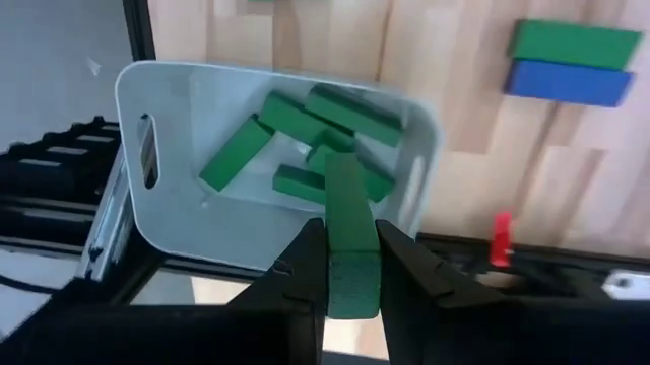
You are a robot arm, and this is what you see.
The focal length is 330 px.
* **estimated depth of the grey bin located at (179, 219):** 26.9 cm
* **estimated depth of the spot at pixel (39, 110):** 129.1 cm
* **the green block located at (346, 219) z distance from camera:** 10.0 cm
